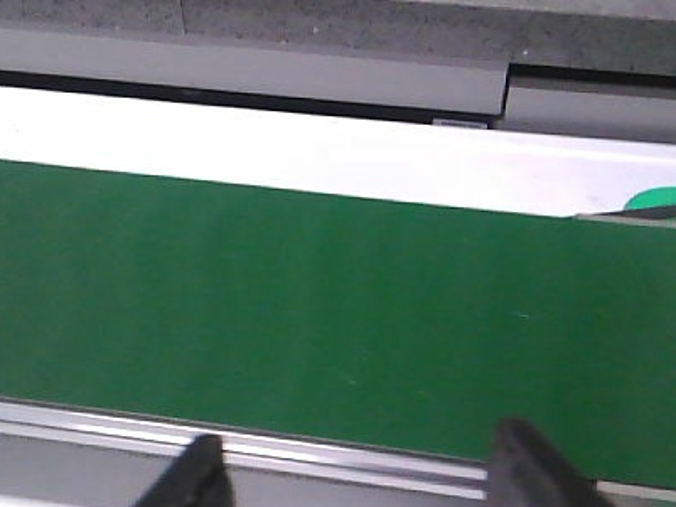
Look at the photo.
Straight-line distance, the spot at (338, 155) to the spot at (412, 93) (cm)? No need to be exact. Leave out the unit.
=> 7
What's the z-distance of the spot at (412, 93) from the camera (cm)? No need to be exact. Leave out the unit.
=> 58
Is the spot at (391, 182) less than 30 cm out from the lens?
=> nope
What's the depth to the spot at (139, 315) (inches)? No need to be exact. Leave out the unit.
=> 14
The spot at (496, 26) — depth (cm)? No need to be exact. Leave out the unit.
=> 52
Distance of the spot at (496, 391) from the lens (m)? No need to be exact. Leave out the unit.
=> 0.32
